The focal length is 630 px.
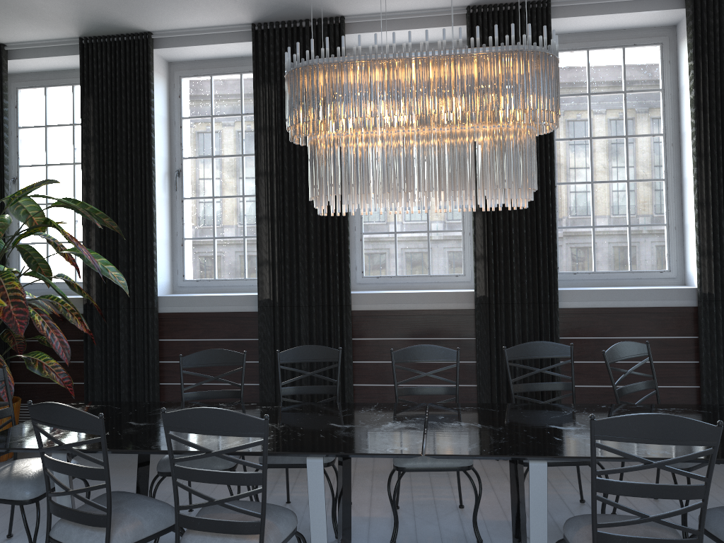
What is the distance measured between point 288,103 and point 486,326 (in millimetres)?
2424

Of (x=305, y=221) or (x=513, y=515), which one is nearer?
(x=513, y=515)

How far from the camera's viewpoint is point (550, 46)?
271 centimetres

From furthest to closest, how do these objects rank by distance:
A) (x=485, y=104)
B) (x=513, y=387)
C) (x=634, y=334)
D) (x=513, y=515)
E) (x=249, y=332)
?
(x=249, y=332) > (x=634, y=334) > (x=513, y=387) > (x=513, y=515) > (x=485, y=104)

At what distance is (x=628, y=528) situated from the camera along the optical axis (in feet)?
7.41

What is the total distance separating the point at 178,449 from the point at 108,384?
2.66 m

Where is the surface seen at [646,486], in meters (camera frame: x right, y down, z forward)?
(0.93, 0.78, 2.04)

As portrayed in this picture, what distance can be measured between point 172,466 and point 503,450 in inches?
50.1

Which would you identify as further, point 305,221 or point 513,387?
point 305,221

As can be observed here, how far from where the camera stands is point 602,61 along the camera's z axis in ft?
16.0

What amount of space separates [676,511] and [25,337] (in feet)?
16.1

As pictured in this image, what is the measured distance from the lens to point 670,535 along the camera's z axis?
2.24 meters

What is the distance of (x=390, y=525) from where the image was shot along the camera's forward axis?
3.45 meters

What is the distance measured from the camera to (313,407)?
329 cm

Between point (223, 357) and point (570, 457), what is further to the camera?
point (223, 357)

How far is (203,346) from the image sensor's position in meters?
4.93

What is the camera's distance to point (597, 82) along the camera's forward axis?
192 inches

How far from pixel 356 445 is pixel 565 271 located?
2.88 m

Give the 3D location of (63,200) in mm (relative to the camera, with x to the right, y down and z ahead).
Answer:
(-2001, -308, 4197)

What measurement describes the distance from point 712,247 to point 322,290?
2774mm

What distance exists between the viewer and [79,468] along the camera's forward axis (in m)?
2.37

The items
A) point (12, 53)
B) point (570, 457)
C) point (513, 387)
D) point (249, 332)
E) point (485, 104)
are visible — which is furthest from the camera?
point (12, 53)

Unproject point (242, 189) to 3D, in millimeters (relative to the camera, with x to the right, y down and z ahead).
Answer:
(-1012, -477, 5289)
